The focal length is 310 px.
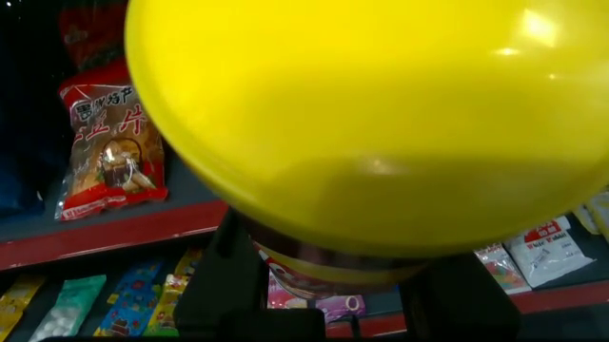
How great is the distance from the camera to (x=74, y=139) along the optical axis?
502mm

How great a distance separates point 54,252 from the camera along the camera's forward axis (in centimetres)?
45.3

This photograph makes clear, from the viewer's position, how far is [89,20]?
54.3cm

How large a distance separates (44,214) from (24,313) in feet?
1.945

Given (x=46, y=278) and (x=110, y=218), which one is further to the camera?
(x=46, y=278)

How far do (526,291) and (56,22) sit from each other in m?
1.026

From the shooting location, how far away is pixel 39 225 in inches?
18.90

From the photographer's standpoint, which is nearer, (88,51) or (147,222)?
(147,222)

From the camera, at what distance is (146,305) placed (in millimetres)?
783

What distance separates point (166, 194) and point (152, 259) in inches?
20.81

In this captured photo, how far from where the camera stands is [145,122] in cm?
47.0

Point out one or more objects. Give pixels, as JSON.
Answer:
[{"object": "yellow-lidded can", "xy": [382, 113]}]

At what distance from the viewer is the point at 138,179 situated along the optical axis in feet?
1.436

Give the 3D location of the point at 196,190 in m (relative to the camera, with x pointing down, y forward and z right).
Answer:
(0.017, 0.434, -0.154)

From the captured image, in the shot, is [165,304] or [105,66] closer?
[105,66]

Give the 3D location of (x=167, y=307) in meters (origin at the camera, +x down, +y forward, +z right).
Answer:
(0.317, 0.756, -0.339)

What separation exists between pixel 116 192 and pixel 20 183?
0.235 meters

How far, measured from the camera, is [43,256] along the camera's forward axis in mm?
456
